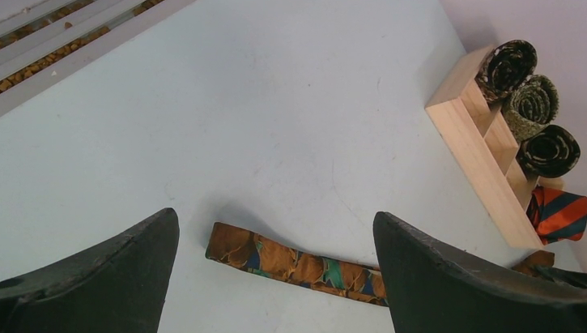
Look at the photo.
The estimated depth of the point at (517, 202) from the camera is 55.0 centimetres.
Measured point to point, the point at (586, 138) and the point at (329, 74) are 47.6 centimetres apart.
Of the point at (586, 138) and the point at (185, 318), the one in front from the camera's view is the point at (185, 318).
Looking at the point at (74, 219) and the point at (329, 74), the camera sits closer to the point at (74, 219).
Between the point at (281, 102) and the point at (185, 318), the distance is 24.2 centimetres.
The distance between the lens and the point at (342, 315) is 40.6 centimetres.
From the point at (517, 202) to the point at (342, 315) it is 34.5 centimetres.
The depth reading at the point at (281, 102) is 39.4 centimetres.
